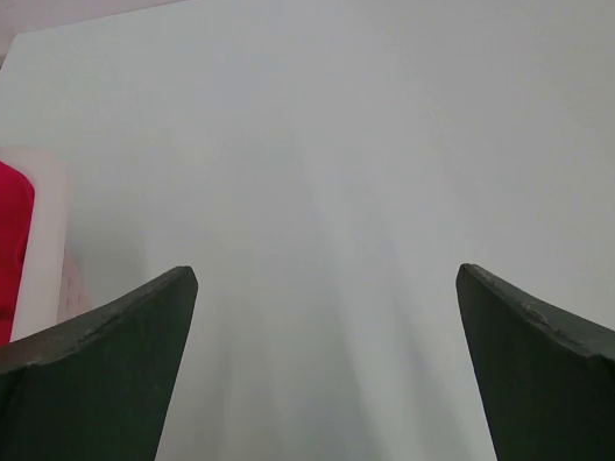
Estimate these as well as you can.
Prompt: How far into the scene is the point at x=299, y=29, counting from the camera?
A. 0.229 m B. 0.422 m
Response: B

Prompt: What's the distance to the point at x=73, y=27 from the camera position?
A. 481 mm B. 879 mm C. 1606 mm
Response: A

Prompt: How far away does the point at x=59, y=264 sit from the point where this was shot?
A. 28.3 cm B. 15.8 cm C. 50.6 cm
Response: B

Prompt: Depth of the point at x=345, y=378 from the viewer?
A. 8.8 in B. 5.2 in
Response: A

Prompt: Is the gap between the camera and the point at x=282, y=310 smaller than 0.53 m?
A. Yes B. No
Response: A

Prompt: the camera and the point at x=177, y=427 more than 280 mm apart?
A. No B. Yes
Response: A

